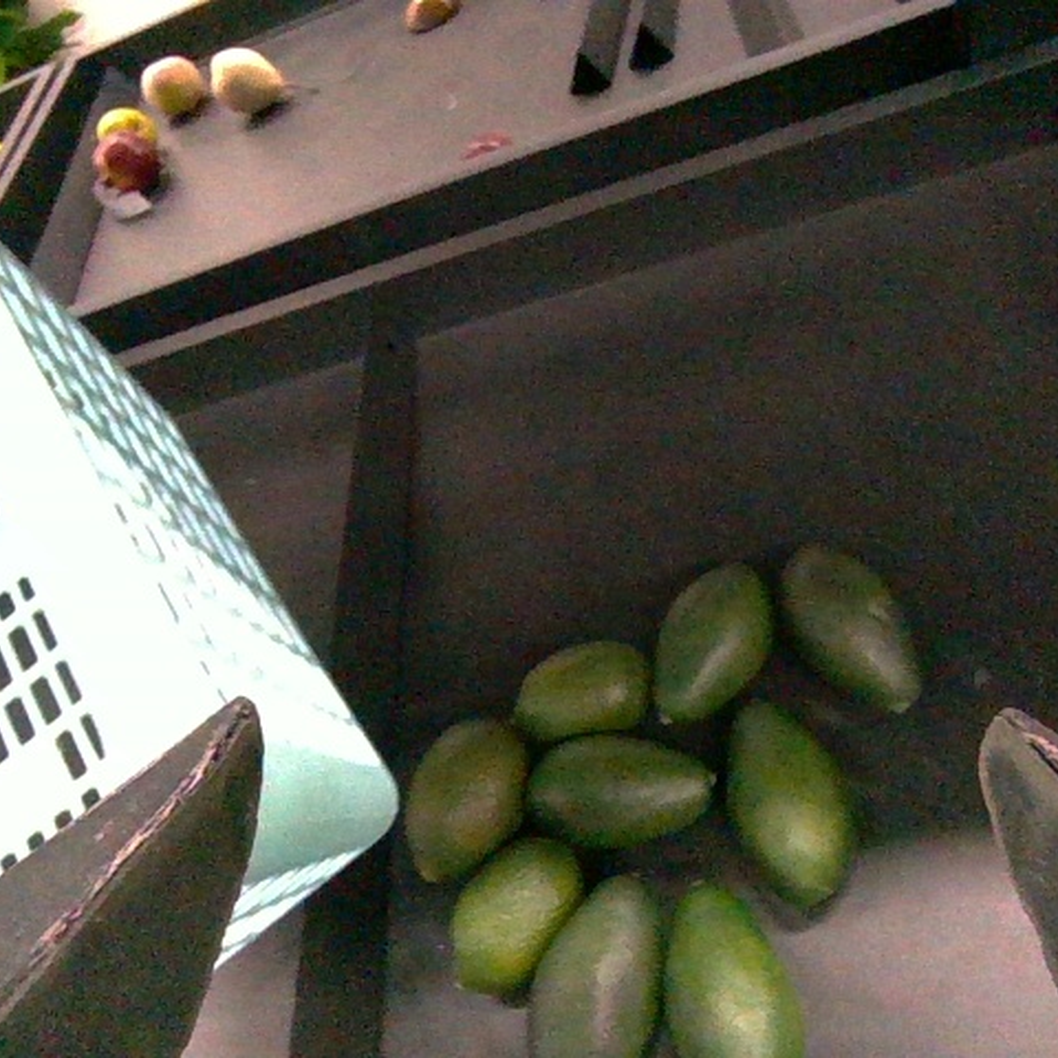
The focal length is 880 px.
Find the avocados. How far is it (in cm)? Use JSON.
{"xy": [613, 785], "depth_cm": 45.0}
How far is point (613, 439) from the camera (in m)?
0.643
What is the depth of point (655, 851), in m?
0.462
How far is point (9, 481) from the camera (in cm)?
18.4
